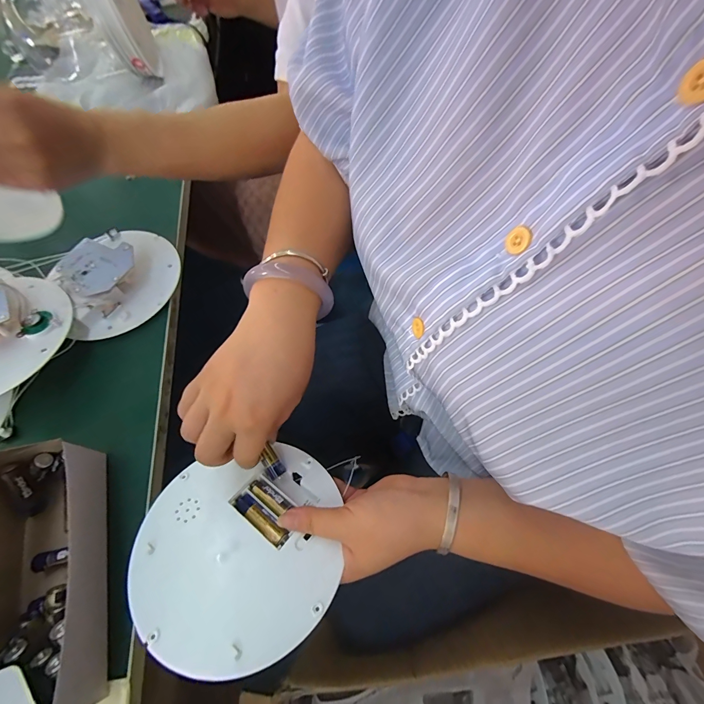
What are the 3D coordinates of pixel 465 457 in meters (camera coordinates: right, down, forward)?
(0.103, 0.095, 0.311)

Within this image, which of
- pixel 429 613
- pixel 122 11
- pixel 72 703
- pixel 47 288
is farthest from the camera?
pixel 122 11

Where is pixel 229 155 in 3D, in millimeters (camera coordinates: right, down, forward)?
(-134, -215, 378)

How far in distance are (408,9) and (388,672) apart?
54.1cm

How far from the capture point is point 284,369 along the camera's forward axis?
9.88 inches

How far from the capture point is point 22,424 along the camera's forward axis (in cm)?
32.8

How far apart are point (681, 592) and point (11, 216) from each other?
1.996ft

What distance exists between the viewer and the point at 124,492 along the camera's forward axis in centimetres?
30.3

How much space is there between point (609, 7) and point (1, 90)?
1.292 ft

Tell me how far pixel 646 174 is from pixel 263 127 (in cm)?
37.3

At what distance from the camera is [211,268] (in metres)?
0.663

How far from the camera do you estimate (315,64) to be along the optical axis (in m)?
0.231

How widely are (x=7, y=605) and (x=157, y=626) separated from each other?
165 millimetres

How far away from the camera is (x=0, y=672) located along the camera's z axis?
19.7cm

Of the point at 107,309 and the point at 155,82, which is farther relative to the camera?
the point at 155,82

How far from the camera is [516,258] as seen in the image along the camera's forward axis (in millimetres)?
165

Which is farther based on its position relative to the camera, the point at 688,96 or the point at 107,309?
the point at 107,309

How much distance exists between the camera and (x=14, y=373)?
0.307 metres

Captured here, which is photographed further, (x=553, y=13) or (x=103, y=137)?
(x=103, y=137)

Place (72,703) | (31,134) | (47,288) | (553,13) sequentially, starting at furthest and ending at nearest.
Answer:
(47,288) > (31,134) > (72,703) > (553,13)

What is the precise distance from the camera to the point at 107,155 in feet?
1.047

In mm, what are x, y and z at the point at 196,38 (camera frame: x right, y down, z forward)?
(-286, -576, 635)

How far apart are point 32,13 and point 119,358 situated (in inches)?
21.72
